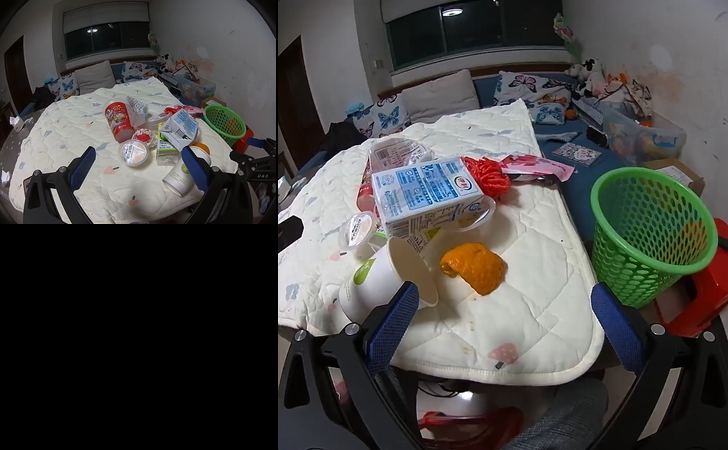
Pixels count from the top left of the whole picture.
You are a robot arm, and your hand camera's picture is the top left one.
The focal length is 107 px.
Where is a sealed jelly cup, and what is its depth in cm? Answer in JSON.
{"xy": [133, 152], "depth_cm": 22.8}
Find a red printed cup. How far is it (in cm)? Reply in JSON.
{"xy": [118, 120], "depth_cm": 27.7}
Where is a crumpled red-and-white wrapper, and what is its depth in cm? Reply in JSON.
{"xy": [144, 137], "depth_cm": 24.9}
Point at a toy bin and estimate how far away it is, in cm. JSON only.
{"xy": [196, 89], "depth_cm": 93.4}
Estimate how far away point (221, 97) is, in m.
0.882
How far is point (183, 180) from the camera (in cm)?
13.9
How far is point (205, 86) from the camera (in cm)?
86.6
